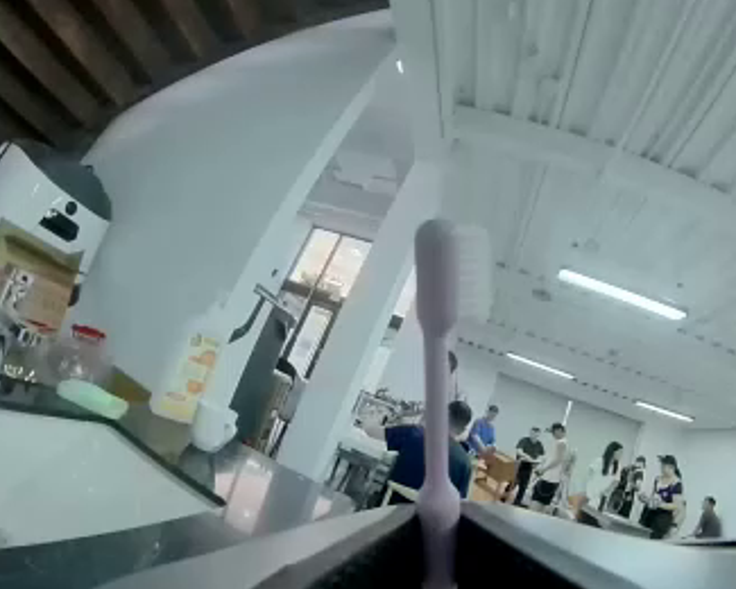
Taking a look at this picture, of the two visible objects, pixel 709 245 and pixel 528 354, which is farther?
pixel 528 354

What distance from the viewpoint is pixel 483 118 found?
1.92 metres

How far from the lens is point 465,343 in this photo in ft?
13.28

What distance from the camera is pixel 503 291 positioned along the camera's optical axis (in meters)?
3.51

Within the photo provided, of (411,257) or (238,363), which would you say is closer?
(238,363)

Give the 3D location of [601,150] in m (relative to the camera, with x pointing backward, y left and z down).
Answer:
(-1.662, -1.303, -0.894)

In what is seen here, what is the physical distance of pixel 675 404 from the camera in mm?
2933

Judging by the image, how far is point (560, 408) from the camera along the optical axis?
343.5 cm

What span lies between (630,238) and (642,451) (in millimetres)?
2855

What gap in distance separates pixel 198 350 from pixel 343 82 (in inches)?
52.60

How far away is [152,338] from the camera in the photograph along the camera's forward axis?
46.95 inches

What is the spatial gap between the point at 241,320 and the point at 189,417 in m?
0.91

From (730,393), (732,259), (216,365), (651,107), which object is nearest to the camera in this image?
(216,365)

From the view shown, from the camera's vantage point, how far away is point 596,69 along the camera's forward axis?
4.414ft

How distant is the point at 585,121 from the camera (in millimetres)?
1636

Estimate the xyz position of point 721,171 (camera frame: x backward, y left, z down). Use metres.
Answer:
(-1.299, -1.938, -0.813)

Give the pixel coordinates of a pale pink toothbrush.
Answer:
[435,456]

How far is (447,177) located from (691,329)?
9.805 ft
